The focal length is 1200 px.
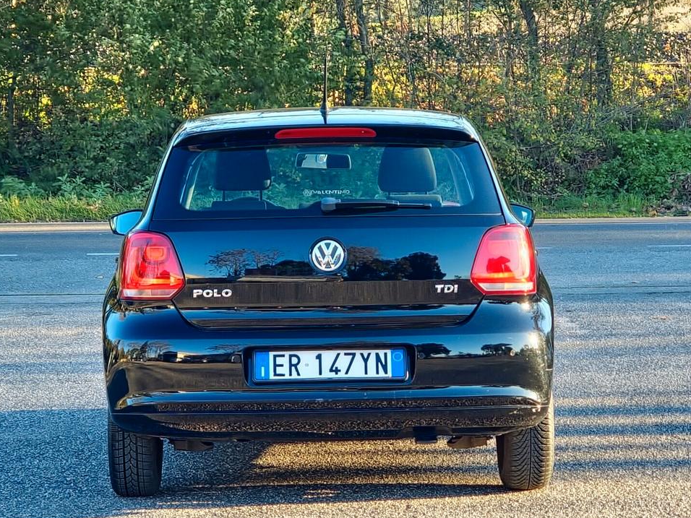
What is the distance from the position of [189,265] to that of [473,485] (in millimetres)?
1550

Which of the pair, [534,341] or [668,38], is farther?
[668,38]

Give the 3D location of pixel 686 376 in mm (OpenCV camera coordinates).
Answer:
(2014, 697, 7104)

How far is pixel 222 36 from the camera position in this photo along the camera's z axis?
20.7m

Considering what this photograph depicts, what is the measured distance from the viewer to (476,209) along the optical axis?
15.2 ft

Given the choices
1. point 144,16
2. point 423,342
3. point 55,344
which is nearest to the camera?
point 423,342

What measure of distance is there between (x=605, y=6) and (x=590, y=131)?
2214 mm

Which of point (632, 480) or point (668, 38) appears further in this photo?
point (668, 38)

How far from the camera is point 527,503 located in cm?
475

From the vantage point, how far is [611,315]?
365 inches

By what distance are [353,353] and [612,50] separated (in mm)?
17786

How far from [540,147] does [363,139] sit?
16.3m

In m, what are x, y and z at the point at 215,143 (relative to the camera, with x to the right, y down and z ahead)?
(-0.52, -0.46, 4.81)

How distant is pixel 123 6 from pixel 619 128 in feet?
29.2

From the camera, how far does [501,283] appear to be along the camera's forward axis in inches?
179

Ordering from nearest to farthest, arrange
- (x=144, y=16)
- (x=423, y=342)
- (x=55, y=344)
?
(x=423, y=342), (x=55, y=344), (x=144, y=16)

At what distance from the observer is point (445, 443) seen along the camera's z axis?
5643 millimetres

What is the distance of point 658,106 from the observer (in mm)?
21842

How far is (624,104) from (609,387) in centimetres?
1537

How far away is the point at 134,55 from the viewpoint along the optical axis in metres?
20.2

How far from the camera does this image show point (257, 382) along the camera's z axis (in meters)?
4.43

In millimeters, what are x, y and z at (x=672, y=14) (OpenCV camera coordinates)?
(5728, -4279, 21105)

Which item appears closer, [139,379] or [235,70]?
[139,379]
